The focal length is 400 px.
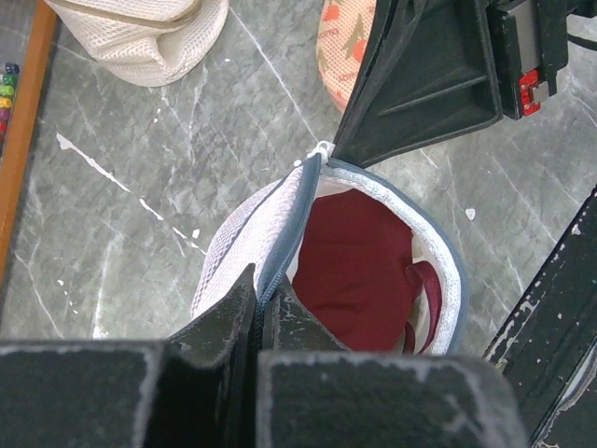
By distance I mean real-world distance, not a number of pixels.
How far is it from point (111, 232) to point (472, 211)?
32.4 cm

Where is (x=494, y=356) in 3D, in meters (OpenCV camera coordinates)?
(0.159, 0.107, 0.329)

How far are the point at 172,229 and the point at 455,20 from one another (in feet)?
0.91

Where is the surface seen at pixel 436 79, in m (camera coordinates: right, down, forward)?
(0.062, -0.065, 0.184)

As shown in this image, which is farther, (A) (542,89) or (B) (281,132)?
(B) (281,132)

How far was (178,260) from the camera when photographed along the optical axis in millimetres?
353

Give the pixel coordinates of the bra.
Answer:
(351, 257)

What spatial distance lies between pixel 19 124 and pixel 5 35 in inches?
4.47

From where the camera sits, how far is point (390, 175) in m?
0.37

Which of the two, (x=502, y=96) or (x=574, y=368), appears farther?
(x=574, y=368)

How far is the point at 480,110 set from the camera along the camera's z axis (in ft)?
0.62

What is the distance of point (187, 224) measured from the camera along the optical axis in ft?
1.18

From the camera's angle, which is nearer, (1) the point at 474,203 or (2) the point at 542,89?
(2) the point at 542,89

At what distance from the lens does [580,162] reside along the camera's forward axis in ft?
1.20

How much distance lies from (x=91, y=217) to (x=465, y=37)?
0.33 metres

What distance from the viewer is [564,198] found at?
359mm

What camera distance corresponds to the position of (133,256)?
0.35 meters

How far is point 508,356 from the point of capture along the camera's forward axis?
331mm
